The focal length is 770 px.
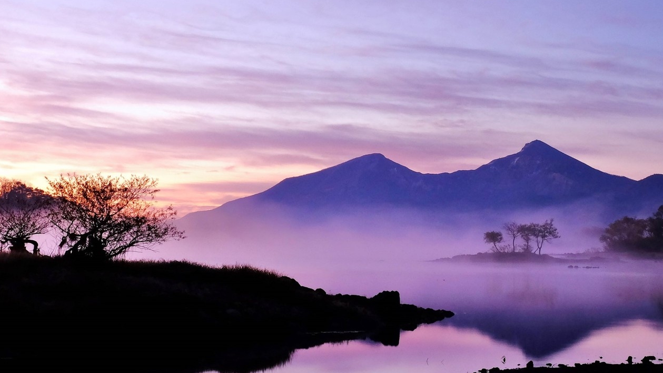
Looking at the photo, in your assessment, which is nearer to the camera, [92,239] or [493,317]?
[92,239]

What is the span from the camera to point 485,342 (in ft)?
173

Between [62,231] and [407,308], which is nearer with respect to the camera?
[62,231]

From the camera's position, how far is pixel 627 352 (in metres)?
45.3

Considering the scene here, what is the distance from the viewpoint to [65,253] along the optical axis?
53.8 metres

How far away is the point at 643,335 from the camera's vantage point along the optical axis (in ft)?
178

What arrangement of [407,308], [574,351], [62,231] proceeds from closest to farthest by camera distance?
1. [574,351]
2. [62,231]
3. [407,308]

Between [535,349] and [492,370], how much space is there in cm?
1405

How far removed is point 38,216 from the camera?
57340mm

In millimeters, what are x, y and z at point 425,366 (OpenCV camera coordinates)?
(4824, 9177, 40058)

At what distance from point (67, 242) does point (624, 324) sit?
4438 centimetres

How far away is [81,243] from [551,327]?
3706 centimetres

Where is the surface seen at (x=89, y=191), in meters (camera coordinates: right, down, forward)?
(-16.76, 0.30, 54.18)

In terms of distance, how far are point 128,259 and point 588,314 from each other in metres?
43.7

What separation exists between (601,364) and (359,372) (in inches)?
449

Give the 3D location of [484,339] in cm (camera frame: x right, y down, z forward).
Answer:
(1072, 1067, 5453)

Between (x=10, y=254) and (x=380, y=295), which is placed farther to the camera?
(x=380, y=295)

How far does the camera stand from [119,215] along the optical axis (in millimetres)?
54513

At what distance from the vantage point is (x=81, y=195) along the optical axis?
54022 millimetres

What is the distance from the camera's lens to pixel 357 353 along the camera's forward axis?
45093 millimetres

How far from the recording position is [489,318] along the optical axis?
72.2 m

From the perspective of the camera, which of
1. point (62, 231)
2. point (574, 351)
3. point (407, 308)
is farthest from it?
point (407, 308)

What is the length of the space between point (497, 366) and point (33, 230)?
3514 cm
